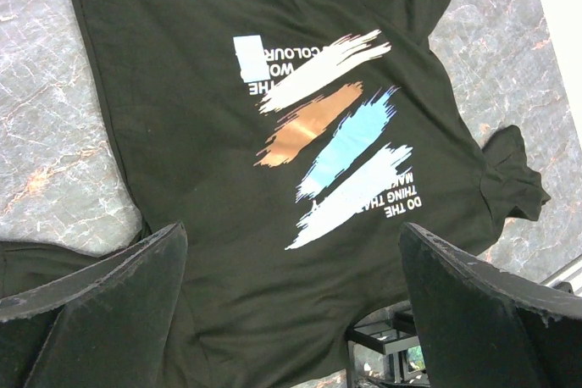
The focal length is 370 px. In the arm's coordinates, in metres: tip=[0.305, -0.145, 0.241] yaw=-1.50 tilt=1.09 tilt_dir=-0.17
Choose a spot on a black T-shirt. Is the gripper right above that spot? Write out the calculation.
Black T-shirt: at (292, 142)
Spot straight below the gripper: (195, 239)
Gap right in the image ≈ 0.103 m
Gap up in the image ≈ 0.107 m
Image right, in the arm's axes = (cos(yaw), sin(yaw)) = (cos(-1.50), sin(-1.50)) = (0.071, -0.997)
Image up, in the arm's axes = (-sin(yaw), cos(yaw)) = (0.997, 0.071)
Move = gap right × image right + gap up × image up = 0.103 × (0.071, -0.997) + 0.107 × (0.997, 0.071) = (0.114, -0.095) m
Target = tip + move = (0.305, -0.145) + (0.114, -0.095) = (0.419, -0.240) m
Length of the move = √(0.114² + (-0.095)²) = 0.148 m
Lined up (within 0.02 m)? 0.148 ≥ 0.02, so no
